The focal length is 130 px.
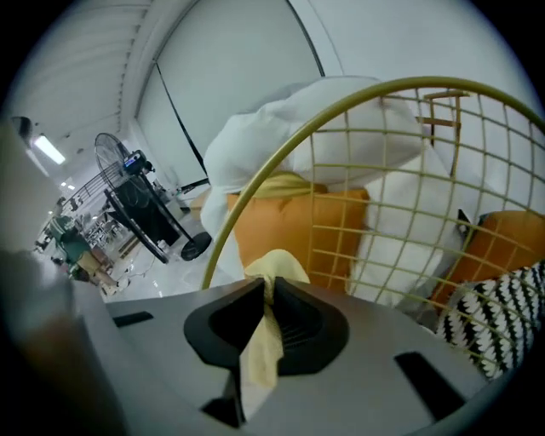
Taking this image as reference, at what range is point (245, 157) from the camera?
0.33 meters

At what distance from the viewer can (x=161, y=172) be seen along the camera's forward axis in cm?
250.4

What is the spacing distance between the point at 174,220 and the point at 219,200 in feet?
3.38

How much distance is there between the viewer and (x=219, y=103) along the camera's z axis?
97.6 cm

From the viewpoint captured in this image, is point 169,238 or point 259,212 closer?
point 259,212

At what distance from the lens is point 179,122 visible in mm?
1316

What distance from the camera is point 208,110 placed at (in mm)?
1068

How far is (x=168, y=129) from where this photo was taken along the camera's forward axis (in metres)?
1.50

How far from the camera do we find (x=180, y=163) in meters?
1.98

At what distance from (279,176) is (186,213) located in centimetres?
286.7

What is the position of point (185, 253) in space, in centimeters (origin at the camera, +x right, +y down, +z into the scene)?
(-102.6, 44.7, 130.7)

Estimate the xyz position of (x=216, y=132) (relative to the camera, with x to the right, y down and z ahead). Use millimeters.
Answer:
(-631, -933, 1236)

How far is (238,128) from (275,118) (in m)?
0.10

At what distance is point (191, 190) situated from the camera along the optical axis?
90.09 inches

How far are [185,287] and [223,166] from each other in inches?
47.83

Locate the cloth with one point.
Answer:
[274,266]

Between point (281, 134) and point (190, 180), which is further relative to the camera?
point (190, 180)

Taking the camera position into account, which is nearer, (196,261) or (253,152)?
(253,152)
